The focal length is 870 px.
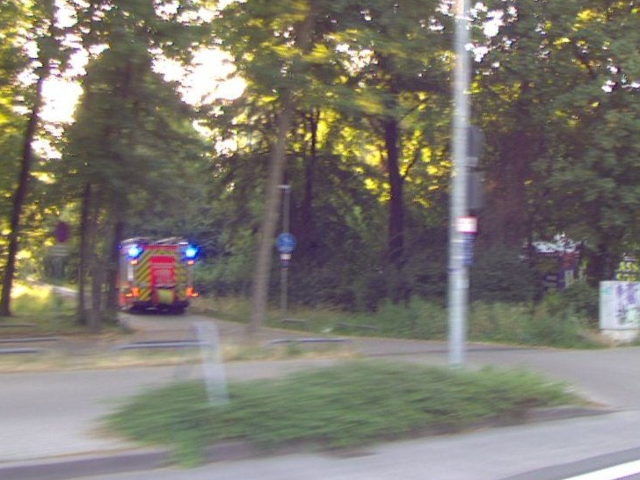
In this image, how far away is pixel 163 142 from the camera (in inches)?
1015

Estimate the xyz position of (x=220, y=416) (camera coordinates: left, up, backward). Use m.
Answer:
(0.94, -1.60, -8.19)

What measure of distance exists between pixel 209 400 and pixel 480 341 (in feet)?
40.2

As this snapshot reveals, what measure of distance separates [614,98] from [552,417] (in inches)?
632

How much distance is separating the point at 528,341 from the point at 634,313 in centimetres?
267

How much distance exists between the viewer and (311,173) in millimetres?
36984

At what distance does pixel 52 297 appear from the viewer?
4188cm

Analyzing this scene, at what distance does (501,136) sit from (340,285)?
8.97 meters

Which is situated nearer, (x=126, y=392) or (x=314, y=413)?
(x=314, y=413)

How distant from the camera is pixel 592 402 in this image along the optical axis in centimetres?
1109

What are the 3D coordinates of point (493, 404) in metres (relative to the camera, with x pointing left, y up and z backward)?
(-1.99, -1.83, -10.00)

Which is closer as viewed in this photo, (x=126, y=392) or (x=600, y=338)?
(x=126, y=392)

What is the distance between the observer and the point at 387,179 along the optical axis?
1348 inches

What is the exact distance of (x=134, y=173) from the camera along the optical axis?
22953 millimetres

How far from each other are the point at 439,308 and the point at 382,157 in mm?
12551

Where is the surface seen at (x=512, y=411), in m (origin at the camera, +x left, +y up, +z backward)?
(-2.26, -1.94, -10.19)

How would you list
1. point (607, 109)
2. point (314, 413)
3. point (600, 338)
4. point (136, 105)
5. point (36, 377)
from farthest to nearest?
point (136, 105) > point (607, 109) > point (600, 338) > point (36, 377) > point (314, 413)

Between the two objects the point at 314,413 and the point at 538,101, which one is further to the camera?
the point at 538,101

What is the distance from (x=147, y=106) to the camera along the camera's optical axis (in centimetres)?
2649

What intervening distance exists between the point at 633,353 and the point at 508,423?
843 cm

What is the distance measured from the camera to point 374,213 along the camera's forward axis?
37.9m

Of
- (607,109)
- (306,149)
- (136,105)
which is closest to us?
(607,109)

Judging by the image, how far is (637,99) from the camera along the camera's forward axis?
20214 mm
